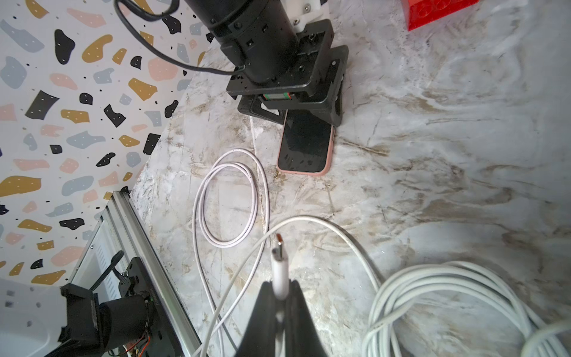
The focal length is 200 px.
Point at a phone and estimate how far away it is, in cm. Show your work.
Location: (305, 145)
Opposite edges: (281, 140), (333, 146)
Apparent size = √((333 − 281)² + (146 − 140)²) = 52 px
Actual size ≈ 7.0 cm
Depth = focal length × actual size ÷ apparent size = 200 × 7.0 ÷ 52 = 26.9 cm
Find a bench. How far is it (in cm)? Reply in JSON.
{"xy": [433, 172], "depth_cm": 19.5}
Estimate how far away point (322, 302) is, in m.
0.22
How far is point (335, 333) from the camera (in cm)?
20.5
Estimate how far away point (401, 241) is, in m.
0.20
